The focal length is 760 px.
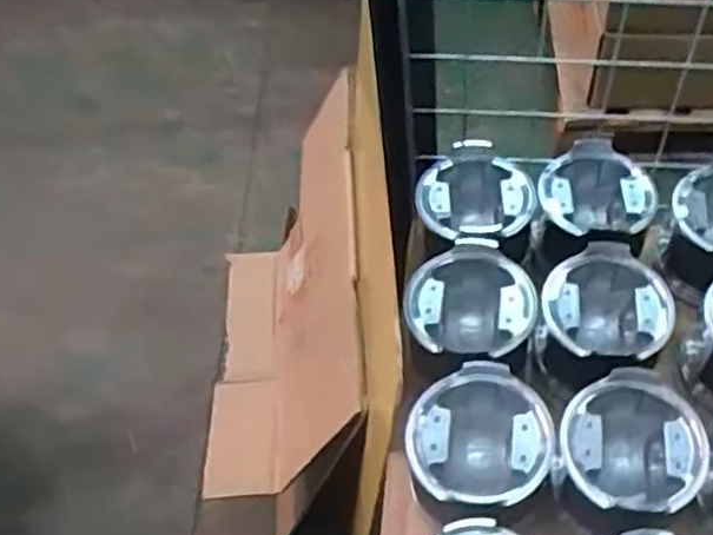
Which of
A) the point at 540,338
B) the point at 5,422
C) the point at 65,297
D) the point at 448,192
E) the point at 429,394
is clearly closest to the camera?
the point at 429,394

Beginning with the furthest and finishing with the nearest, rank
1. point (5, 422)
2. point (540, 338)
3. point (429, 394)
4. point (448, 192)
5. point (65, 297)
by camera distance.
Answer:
1. point (65, 297)
2. point (5, 422)
3. point (448, 192)
4. point (540, 338)
5. point (429, 394)

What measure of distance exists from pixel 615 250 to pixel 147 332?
1070 mm

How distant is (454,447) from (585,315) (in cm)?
15.9

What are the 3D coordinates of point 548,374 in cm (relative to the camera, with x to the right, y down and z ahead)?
(16.1, 8.9, 61.4)

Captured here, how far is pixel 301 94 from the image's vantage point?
1.676 meters

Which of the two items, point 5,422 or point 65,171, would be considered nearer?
point 5,422

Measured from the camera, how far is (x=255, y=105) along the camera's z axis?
5.484 ft

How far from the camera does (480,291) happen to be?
0.599m

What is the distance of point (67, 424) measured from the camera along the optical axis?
1.280m

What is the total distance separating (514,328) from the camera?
0.549 meters

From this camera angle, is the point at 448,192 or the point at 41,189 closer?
the point at 448,192

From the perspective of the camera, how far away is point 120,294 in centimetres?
149.0

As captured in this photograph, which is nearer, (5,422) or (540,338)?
(540,338)

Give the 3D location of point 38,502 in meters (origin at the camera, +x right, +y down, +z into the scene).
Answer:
(-0.465, 0.351, 1.198)

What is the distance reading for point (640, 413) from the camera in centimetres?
52.8

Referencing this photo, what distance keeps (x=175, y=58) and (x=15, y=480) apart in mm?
1027

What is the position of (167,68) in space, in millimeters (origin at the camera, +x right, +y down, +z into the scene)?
(-416, -449, 1831)

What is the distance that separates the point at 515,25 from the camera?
1.939 ft

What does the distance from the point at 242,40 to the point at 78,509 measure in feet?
3.487

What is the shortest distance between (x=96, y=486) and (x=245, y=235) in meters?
0.513

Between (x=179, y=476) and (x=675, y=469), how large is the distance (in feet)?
2.839

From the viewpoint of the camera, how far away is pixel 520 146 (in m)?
0.705
